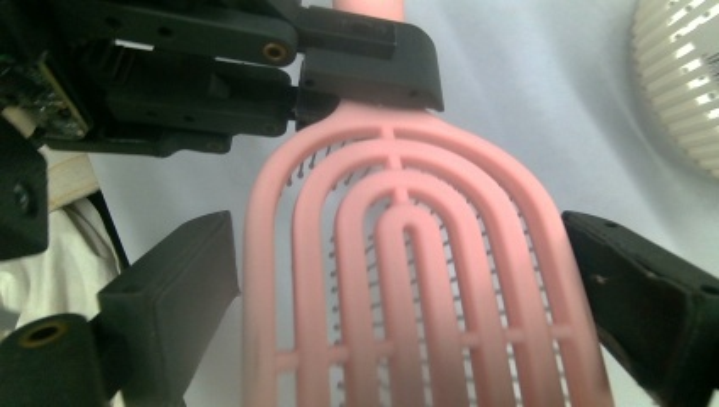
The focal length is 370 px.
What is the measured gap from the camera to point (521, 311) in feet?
0.228

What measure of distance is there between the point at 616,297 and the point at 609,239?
0.011 meters

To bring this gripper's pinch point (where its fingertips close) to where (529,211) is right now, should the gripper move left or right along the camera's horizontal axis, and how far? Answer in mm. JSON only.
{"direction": "right", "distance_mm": 29}

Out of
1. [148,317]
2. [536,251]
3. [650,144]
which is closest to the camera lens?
[148,317]

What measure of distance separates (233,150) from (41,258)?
0.184 m

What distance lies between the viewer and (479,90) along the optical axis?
207mm

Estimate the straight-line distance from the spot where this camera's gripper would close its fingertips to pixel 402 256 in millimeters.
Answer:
39

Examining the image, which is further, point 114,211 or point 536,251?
point 114,211

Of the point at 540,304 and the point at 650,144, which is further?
the point at 650,144

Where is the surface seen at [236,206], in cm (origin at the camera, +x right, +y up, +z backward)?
(-7.2, -0.2, -21.6)

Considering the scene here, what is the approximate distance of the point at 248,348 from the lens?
66 millimetres

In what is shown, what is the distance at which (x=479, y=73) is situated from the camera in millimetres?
208

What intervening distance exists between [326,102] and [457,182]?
0.150ft

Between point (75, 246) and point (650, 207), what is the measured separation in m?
0.382

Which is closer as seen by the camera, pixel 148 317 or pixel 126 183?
pixel 148 317

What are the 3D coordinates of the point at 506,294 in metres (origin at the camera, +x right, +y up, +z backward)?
(0.029, -0.018, -0.072)

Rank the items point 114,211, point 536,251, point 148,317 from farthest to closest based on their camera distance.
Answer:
point 114,211
point 536,251
point 148,317

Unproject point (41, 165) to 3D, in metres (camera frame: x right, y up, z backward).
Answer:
(-0.080, 0.009, -0.093)

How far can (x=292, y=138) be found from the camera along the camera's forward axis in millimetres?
88

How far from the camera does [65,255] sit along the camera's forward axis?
0.274 m

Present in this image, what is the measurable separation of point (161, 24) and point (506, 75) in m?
0.182

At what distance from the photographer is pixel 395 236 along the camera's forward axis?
75 millimetres

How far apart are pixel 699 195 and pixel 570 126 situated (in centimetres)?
7.5

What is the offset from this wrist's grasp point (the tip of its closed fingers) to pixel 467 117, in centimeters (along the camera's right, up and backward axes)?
(5.2, 5.4, -9.5)

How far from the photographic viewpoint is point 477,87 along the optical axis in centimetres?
20.7

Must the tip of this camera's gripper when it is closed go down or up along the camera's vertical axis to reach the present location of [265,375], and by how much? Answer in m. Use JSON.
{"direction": "down", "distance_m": 0.023}

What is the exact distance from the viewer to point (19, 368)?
48 millimetres
